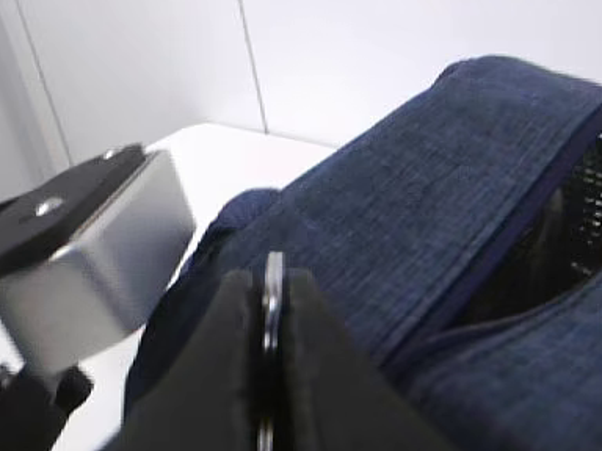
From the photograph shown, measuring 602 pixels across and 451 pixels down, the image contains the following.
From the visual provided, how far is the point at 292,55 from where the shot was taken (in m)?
0.698

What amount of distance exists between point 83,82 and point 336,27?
0.478 metres

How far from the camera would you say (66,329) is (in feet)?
0.482

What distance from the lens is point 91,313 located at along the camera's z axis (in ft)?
0.485

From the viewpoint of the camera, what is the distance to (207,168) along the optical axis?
0.735 metres

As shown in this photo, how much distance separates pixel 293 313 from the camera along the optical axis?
0.102 m

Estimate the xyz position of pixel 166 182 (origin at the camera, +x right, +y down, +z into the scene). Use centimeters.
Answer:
(-3.4, -1.1, 19.4)

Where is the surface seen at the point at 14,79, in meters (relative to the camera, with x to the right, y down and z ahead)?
(-0.398, -0.204, 1.049)

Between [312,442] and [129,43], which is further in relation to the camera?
[129,43]

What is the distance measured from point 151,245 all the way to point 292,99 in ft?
1.867

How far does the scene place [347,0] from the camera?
2.038 ft

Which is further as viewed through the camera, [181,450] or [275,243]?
[275,243]

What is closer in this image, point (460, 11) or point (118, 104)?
point (460, 11)

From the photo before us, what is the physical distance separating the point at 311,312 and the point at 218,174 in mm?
624

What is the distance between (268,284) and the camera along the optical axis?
112 millimetres

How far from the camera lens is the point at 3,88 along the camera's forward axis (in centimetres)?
104.1

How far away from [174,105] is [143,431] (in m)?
0.821

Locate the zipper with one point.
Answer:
(494, 246)
